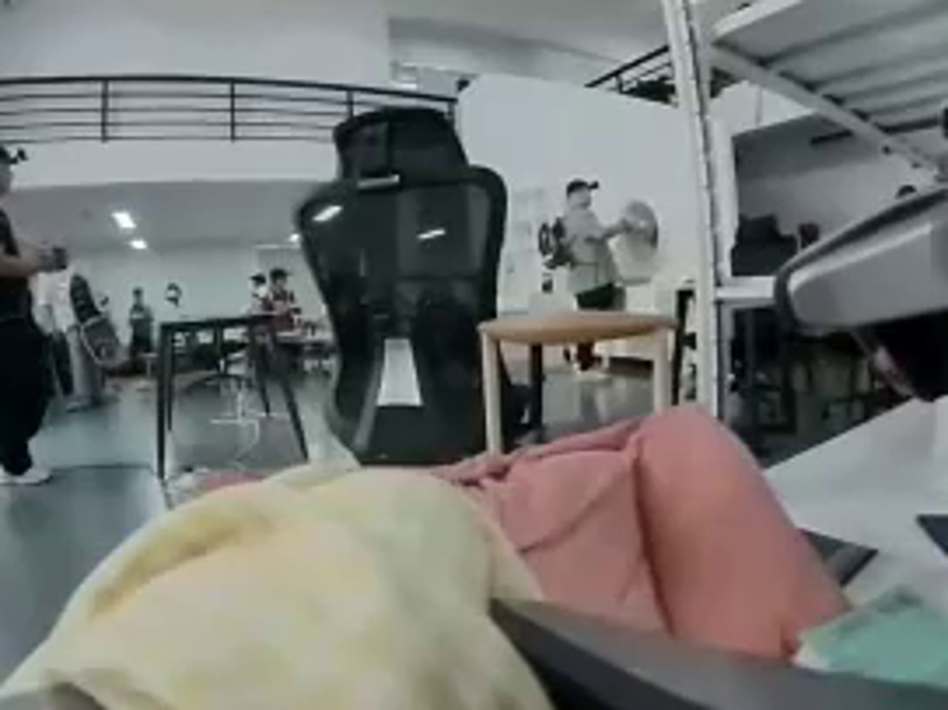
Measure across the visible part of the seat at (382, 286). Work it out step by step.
Actual size ≈ 42.5 cm
Endpoints: (320, 286), (494, 286)
Size in pixels = 494 - 320 = 174 px
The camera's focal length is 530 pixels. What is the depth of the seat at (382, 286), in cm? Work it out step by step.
Depth = focal length * actual size / size in pixels = 530 * 42.5 / 174 = 129.5 cm
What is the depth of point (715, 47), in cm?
79.7
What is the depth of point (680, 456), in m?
0.62
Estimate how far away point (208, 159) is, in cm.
575.4
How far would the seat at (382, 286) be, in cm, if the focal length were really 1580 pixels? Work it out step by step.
Depth = focal length * actual size / size in pixels = 1580 * 42.5 / 174 = 385.9 cm
